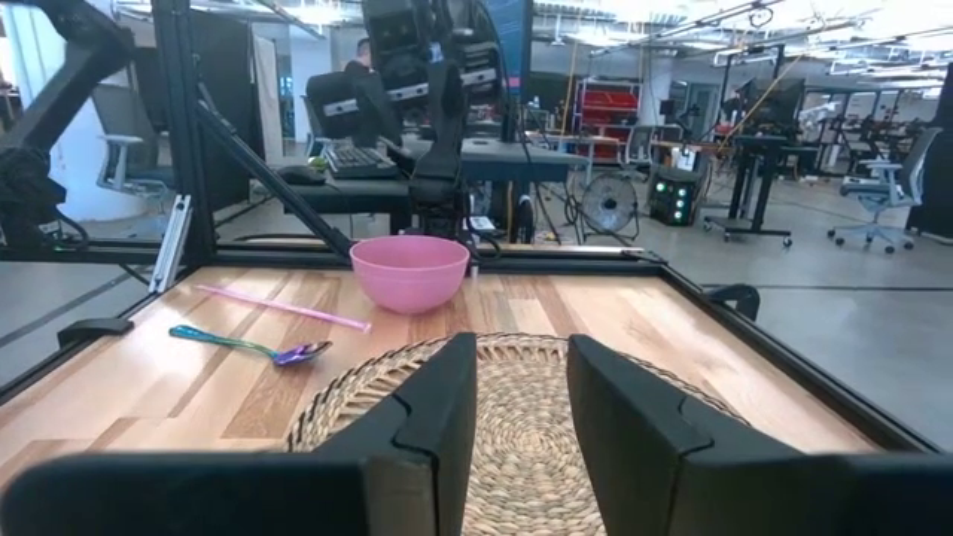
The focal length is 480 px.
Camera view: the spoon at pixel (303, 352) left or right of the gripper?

Left.

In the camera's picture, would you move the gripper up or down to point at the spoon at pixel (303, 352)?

Down.

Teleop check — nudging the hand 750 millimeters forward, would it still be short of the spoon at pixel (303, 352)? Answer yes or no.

No.

